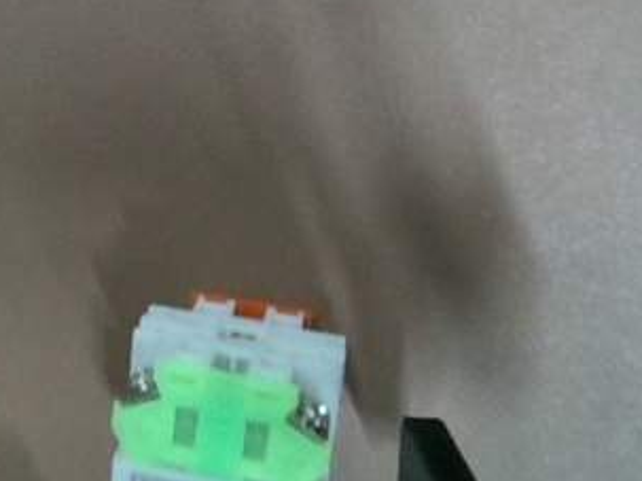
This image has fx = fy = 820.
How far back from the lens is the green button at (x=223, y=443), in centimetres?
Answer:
about 13.8 centimetres
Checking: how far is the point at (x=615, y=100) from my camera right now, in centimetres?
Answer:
about 14.4 centimetres
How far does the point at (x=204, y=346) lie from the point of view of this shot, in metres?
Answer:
about 0.141 metres
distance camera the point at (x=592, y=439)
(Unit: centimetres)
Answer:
about 16.6 centimetres
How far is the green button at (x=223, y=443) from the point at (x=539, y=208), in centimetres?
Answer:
about 6.8 centimetres
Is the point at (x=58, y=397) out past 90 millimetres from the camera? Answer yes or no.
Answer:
yes
